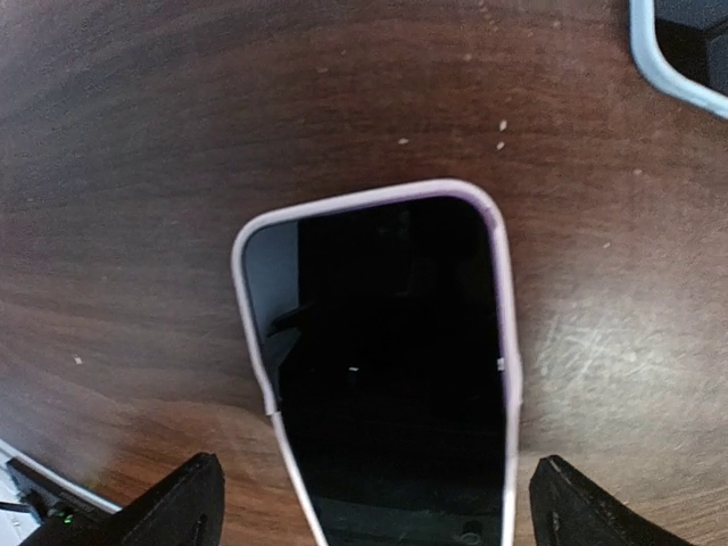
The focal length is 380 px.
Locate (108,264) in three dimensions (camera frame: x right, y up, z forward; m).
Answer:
(-0.106, 0.008, 0.128)

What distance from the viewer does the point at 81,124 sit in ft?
0.384

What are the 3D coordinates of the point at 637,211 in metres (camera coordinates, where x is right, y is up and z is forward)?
(0.079, 0.022, 0.095)

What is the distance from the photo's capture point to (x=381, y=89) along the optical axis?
0.327 ft

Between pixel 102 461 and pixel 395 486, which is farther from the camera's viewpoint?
pixel 102 461

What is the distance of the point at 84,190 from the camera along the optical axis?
0.123m

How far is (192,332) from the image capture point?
0.127 m

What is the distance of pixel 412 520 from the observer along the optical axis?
12.0 centimetres

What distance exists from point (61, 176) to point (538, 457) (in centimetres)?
22.2

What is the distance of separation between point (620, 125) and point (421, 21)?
0.066m

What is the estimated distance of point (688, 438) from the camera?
107 mm

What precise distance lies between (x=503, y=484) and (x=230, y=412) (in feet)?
0.333

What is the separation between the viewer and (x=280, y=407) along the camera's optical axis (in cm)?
11.5

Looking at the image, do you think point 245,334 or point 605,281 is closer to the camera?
point 605,281

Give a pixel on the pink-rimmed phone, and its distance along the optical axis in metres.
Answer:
(387, 364), 0.108 metres

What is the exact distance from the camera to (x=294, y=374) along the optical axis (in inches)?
4.43

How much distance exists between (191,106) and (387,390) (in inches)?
4.40
